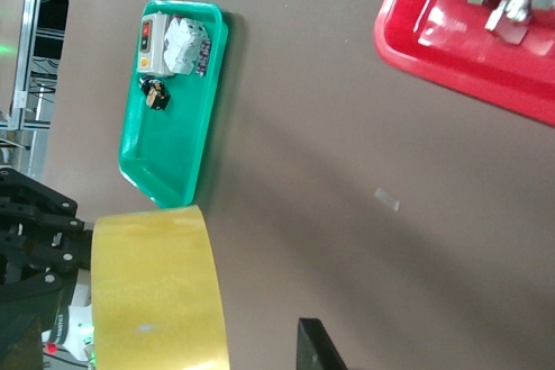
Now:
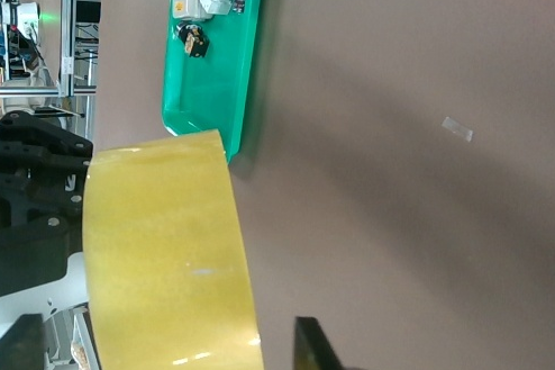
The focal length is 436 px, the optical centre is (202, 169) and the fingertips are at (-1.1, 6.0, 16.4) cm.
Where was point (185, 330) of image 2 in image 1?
out of view
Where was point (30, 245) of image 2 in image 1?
[30, 300]
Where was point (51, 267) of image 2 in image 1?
[45, 319]
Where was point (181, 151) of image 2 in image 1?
[171, 227]
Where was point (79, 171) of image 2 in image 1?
[67, 230]
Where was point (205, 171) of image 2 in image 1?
[192, 246]
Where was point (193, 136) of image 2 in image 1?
[179, 212]
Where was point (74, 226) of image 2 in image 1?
[66, 282]
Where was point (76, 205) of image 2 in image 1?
[68, 263]
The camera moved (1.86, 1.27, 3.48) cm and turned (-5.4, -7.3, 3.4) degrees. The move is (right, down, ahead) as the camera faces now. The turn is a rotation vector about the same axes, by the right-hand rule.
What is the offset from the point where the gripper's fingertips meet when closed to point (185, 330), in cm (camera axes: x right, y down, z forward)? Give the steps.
In image 1: out of view, so can't triangulate
Depth ≈ 13.0 cm
Right of the camera = (x − centre x) × depth ÷ focal length = (185 − 202) × 13.0 ÷ 436 = -0.5 cm
Down from the camera = (y − centre y) × depth ÷ focal length = (330 − 169) × 13.0 ÷ 436 = 4.8 cm
From the fingertips = (right, down, depth) − fingertips = (-0.5, 4.8, 13.0) − (-1.1, 6.0, 16.4) = (0.6, -1.2, -3.4) cm
Between the fingers? maybe
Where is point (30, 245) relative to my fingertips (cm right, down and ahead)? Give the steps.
In image 1: (30, 300)
Lens distortion: small
Without the rotation = (30, 300) rotated by (5.4, 7.3, -3.4) degrees = (101, 260)
Disparity in x = 101 − 30 = 71 px
Pixels from centre = 101 − 202 = -101 px
Depth = (focal length × move right − pixels from centre × move ahead) ÷ disparity = (436 × 1.86 − (-101) × 3.48) ÷ 71 = (810.96 − (-351.48)) ÷ 71 = 1162.44 ÷ 71 = 16.4 cm
Right of the camera = (x − centre x) × depth ÷ focal length = (30 − 202) × 16.4 ÷ 436 = -6.5 cm
Down from the camera = (y − centre y) × depth ÷ focal length = (245 − 169) × 16.4 ÷ 436 = 2.9 cm
From the fingertips = (right, down, depth) − fingertips = (-6.5, 2.9, 16.4) − (-1.1, 6.0, 16.4) = (-5.4, -3.1, 0.0) cm
Between the fingers? no
